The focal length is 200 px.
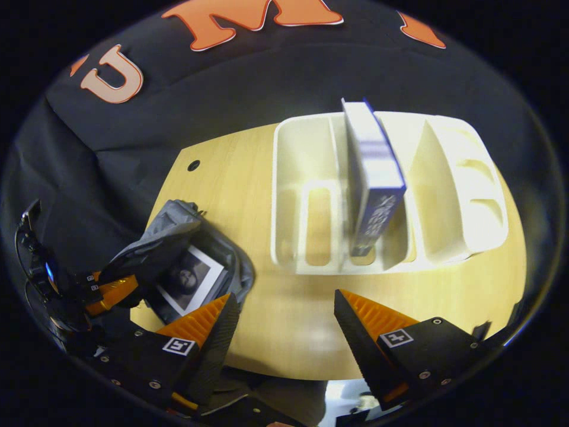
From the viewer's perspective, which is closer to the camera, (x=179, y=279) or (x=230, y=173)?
(x=179, y=279)

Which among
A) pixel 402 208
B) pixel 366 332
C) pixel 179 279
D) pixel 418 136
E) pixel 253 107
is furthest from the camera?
pixel 253 107

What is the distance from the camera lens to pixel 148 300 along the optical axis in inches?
14.19

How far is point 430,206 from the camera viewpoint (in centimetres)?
25.1

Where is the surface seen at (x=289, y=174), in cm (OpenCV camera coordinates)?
(0.9, -7.5, 31.1)

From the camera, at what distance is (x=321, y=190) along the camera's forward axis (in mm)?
405

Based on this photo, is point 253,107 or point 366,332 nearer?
point 366,332

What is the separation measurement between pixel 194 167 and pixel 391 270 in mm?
692

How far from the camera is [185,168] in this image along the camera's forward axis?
0.644 meters

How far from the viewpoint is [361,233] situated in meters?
0.212

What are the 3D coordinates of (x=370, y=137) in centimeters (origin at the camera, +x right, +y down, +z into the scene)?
(8.0, -8.0, 14.9)

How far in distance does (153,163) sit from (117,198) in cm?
35.8

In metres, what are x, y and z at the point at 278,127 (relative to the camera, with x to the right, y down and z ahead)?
(-0.009, -0.154, 0.273)

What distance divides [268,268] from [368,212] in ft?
0.836

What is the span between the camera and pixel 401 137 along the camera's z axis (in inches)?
10.10

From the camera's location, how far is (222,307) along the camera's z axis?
11.6cm

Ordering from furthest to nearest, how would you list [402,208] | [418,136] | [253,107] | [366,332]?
[253,107] > [418,136] > [402,208] > [366,332]

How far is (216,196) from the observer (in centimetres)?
50.6

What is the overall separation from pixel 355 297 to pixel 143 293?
0.494 metres

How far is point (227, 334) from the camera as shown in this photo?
10.1 centimetres

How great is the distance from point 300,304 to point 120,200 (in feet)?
3.577

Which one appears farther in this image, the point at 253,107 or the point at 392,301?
the point at 253,107

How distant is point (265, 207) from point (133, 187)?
853 millimetres
